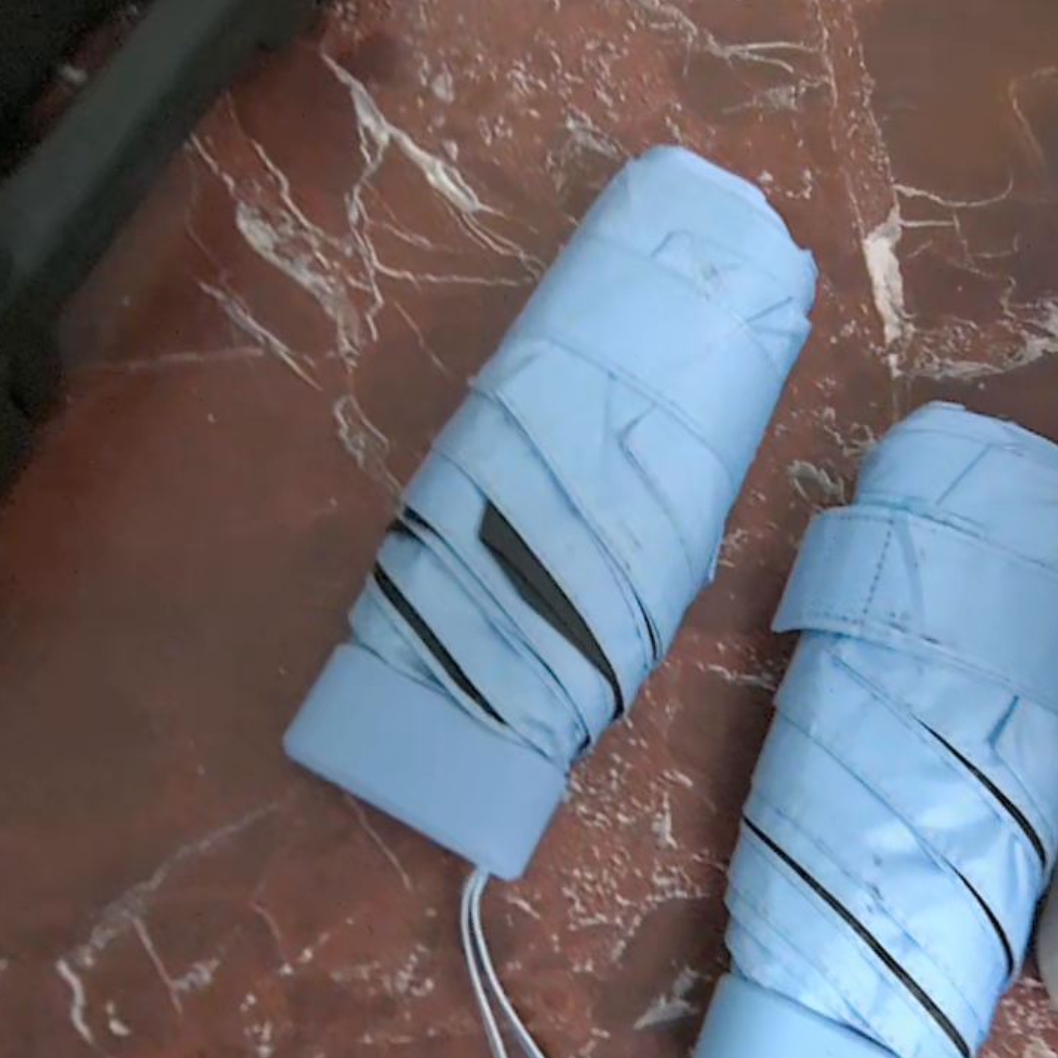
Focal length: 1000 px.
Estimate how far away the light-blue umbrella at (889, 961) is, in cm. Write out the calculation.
Real size ~ 5.9 cm
Opposite edges: (729, 925), (1004, 987)
Apparent size = sqrt((1004 - 729)**2 + (987 - 925)**2) = 282 px
Depth = focal length * real size / apparent size = 1000 * 5.9 / 282 = 20.9 cm
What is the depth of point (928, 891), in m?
0.207
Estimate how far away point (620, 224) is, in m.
0.229
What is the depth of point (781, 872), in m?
0.210
